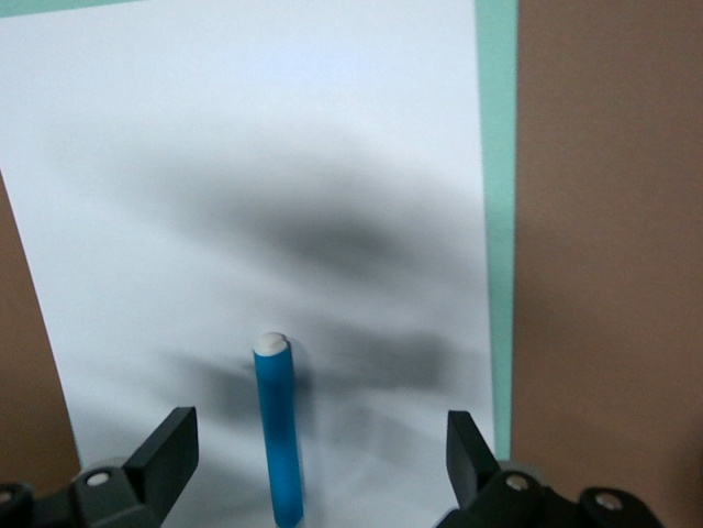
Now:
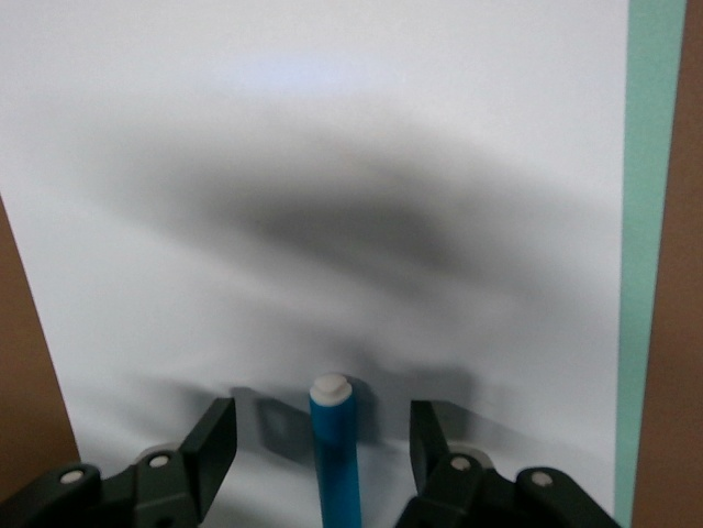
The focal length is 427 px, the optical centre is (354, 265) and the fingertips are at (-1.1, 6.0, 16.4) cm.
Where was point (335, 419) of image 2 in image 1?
[273, 365]
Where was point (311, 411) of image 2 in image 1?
[255, 361]
